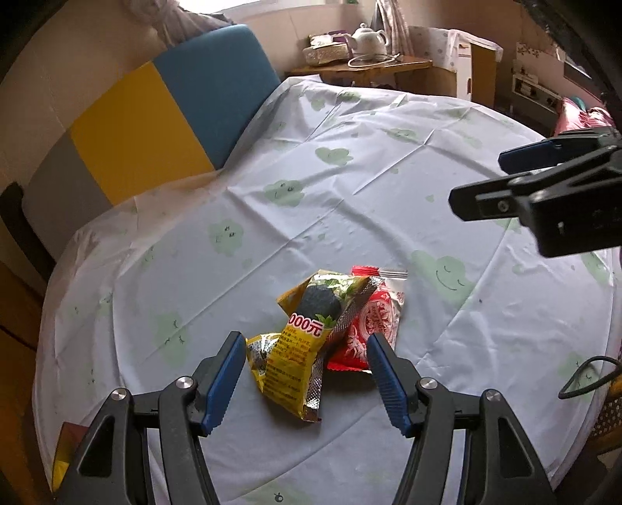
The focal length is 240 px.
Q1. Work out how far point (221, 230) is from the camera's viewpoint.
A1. That's 11.4 in.

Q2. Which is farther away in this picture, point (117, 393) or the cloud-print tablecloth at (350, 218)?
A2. The cloud-print tablecloth at (350, 218) is the more distant one.

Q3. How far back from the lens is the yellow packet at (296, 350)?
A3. About 6.0 in.

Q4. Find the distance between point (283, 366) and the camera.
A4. 6.0 in or so.

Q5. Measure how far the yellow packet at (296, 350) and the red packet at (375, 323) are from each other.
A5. Straight line: 2.4 in.

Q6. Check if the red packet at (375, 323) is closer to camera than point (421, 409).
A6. no

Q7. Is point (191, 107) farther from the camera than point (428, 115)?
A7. yes

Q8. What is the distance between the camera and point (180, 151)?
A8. Roughly 26.1 in from the viewpoint.

